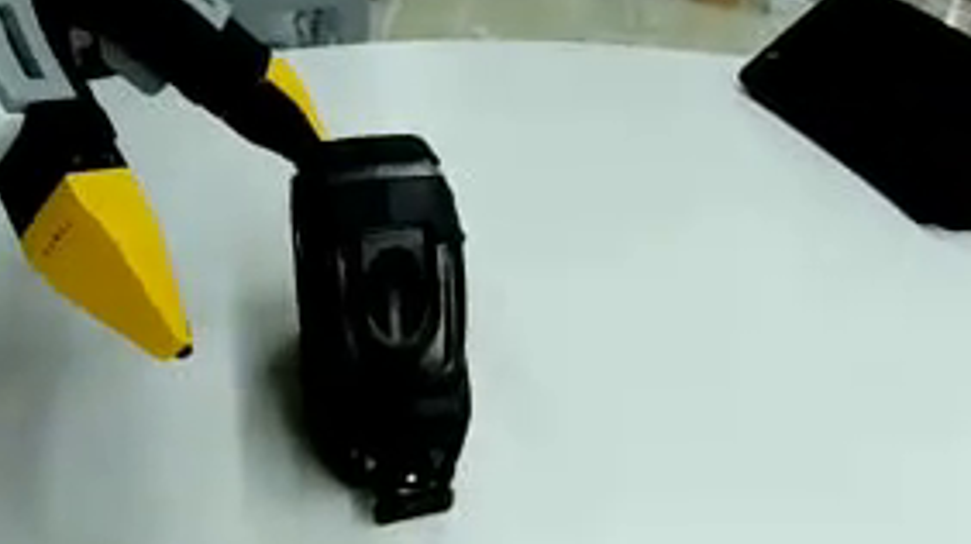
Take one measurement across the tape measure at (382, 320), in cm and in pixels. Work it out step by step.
Real size: about 11.4 cm
Opposite edges: (371, 139), (395, 521)
Size in pixels = sqrt((395 - 371)^2 + (521 - 139)^2) = 383 px
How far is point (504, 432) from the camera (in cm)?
24.3
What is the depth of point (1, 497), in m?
0.203
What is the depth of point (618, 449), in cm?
24.2
